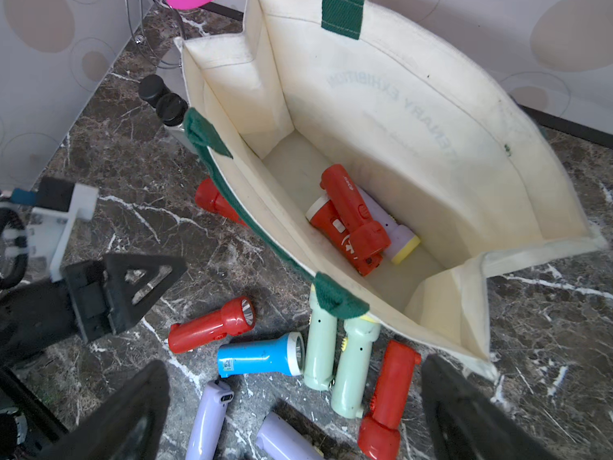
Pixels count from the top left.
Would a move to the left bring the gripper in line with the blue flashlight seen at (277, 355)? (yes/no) yes
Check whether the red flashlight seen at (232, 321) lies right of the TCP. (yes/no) no
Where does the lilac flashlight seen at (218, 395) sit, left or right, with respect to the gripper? left
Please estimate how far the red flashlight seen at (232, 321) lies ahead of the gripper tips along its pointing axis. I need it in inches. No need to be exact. 8 in
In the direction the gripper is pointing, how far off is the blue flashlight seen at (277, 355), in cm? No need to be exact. 17 cm
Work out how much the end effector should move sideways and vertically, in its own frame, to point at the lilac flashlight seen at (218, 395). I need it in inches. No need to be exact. 4 in left / 10 in down
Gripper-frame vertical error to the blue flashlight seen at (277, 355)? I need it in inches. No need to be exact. 8 in down
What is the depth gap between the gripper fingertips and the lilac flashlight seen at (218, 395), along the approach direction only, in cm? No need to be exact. 16 cm
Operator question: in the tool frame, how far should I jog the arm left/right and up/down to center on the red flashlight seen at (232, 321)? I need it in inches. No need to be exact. 3 in left / 7 in down
